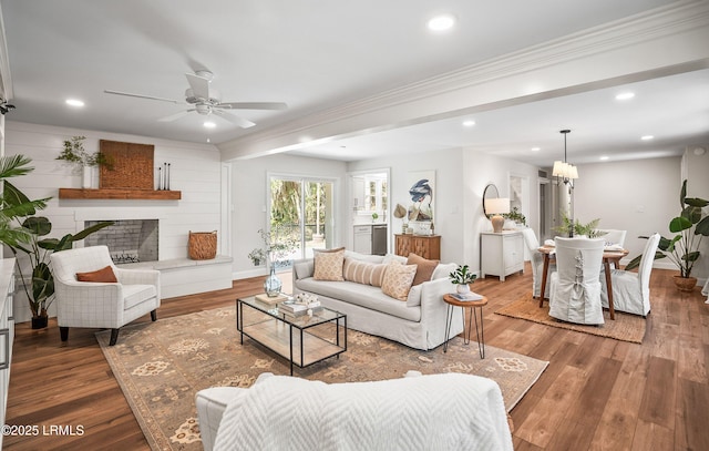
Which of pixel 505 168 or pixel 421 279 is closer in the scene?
pixel 421 279

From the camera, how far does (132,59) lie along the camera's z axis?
2.61 metres

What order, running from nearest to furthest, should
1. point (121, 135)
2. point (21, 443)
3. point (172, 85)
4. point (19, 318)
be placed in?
1. point (21, 443)
2. point (172, 85)
3. point (19, 318)
4. point (121, 135)

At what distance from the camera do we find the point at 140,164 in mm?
5207

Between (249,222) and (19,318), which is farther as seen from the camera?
(249,222)

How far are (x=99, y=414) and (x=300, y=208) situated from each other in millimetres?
5324

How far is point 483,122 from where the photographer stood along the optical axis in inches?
172

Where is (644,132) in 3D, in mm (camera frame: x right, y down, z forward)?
(4143, -1331, 4977)

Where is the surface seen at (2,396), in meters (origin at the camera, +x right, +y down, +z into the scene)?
(-1.93, 0.94, 1.91)

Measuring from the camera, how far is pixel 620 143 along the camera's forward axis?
580cm

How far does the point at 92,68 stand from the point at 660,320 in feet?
20.5

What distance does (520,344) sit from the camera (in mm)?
3404

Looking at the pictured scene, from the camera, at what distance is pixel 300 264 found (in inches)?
178

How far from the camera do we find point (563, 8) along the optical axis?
1.92 metres

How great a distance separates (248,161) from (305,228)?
1.82 meters

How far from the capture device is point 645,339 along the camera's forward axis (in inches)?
137

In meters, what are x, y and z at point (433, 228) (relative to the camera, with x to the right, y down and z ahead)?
(1.48, 0.06, 6.52)

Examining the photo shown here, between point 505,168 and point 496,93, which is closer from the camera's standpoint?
point 496,93

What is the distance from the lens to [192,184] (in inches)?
226

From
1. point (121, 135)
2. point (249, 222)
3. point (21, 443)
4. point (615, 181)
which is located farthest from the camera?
point (615, 181)

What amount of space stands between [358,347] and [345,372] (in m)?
0.49

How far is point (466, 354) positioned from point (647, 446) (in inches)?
53.0

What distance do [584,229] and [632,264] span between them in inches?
35.2
